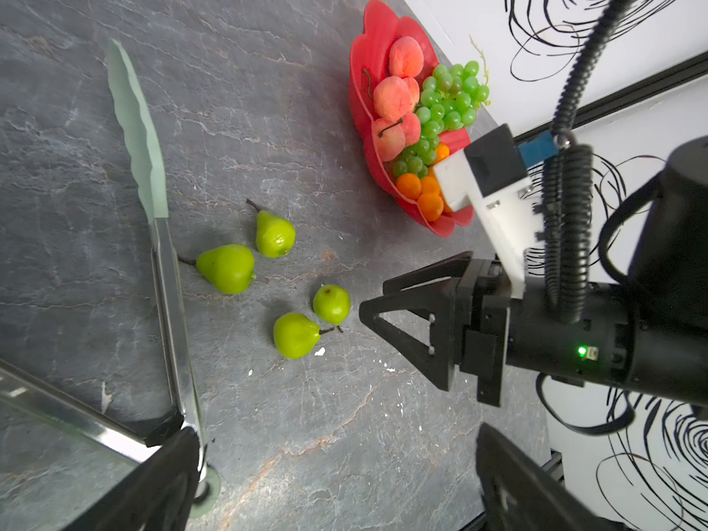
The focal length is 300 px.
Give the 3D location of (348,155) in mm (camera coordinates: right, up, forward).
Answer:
(-7, 111, 323)

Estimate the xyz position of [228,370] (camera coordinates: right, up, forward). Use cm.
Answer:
(-8.5, -6.6, 19.5)

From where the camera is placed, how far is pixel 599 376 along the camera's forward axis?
6.82 inches

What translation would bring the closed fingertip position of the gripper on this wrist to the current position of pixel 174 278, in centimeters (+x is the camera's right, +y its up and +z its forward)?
(-9.6, 4.4, 6.7)

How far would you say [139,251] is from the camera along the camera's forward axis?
0.553ft

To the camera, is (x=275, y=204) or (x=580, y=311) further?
(x=275, y=204)

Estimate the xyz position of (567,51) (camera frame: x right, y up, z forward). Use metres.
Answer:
(0.426, 0.401, 0.624)

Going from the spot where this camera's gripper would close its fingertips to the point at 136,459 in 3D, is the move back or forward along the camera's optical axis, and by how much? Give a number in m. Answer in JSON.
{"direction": "forward", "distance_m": 0.045}

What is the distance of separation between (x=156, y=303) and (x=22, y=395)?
0.07m

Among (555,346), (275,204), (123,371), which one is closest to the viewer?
(123,371)

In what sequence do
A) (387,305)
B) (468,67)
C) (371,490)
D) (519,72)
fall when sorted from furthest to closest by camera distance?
(519,72)
(468,67)
(371,490)
(387,305)

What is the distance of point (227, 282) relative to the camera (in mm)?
181

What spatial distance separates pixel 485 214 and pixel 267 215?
0.479 ft

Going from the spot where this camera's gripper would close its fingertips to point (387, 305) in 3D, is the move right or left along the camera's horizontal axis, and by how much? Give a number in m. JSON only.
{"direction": "right", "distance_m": 0.028}

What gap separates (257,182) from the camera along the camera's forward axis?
0.772ft

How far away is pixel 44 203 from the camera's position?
0.467 feet

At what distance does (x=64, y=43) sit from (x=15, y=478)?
0.682 feet

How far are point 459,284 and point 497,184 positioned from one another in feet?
0.19

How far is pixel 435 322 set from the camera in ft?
0.63

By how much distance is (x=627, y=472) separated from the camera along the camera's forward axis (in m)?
0.60

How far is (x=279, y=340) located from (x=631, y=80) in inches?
35.75

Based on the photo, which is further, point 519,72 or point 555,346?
point 519,72

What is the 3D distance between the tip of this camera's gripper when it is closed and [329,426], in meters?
0.17

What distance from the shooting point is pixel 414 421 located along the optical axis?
0.33 metres

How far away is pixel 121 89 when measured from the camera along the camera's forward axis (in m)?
0.16

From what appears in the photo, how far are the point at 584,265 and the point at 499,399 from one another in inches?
3.20

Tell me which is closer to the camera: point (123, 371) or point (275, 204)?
point (123, 371)
